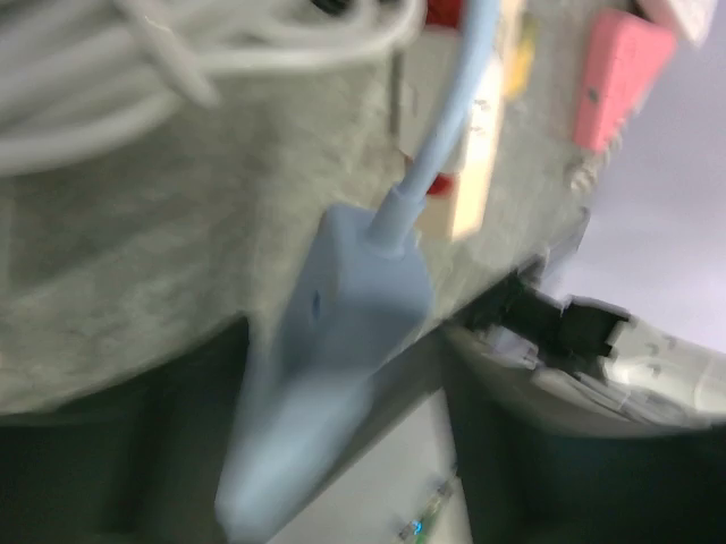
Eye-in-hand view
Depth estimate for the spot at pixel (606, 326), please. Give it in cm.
About 48.8 centimetres from the camera.
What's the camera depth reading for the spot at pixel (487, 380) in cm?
9.4 centimetres.
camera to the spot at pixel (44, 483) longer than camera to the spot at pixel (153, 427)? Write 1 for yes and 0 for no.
0
